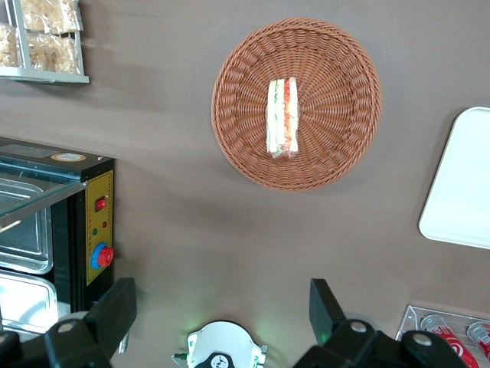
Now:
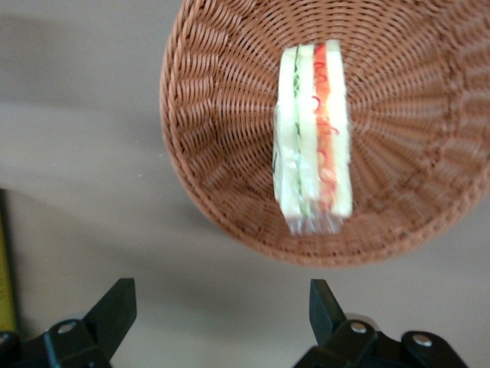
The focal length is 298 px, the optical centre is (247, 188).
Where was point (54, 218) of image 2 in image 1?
[142, 175]
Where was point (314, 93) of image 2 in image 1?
[283, 101]
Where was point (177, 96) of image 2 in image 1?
[219, 104]
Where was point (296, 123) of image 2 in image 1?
[275, 114]
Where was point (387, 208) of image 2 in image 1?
[327, 160]
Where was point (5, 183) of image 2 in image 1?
[116, 155]
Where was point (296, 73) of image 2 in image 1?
[276, 92]
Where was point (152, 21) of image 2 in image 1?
[205, 67]
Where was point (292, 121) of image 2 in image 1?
[273, 114]
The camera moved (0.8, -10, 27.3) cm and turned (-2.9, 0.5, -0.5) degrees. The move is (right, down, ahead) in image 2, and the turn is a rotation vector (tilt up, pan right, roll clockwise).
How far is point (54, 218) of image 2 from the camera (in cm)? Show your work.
In image 1: (142, 175)
Lens distortion: small
With the camera's turn undone = (142, 175) rotated by (2.9, -0.5, 0.5) degrees = (139, 159)
Shift in x = 139 - 54 = 85 px
Pixels from centre = 139 - 247 = -108 px
Depth = (focal length * move right - pixels from centre * move ahead) / shift = (298 * 0.8 - (-108) * 27.3) / 85 = (238.4 - (-2948.4)) / 85 = 3186.8 / 85 = 37.5 cm
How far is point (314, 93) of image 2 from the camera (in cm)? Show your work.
In image 1: (283, 101)
Lens distortion: small
With the camera's turn undone = (283, 101) rotated by (2.9, -0.5, 0.5) degrees = (282, 85)
Shift in x = 282 - 314 = -32 px
Pixels from centre = 282 - 247 = 35 px
Depth = (focal length * move right - pixels from centre * move ahead) / shift = (298 * 0.8 - 35 * 27.3) / (-32) = (238.4 - 955.5) / (-32) = -717.1 / (-32) = 22.4 cm
